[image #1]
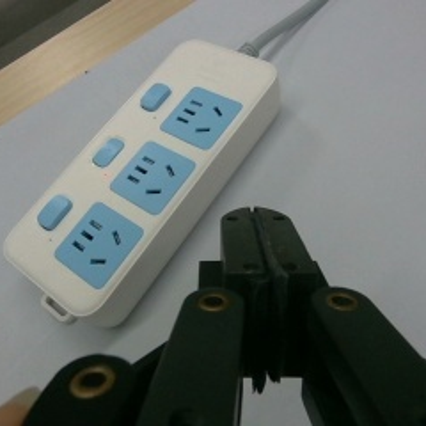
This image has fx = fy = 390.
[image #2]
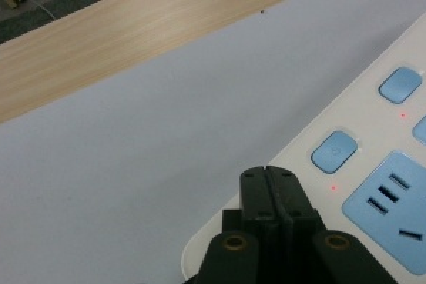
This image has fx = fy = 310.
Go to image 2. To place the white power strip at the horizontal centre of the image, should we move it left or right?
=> left
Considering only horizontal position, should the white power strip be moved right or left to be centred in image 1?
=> right
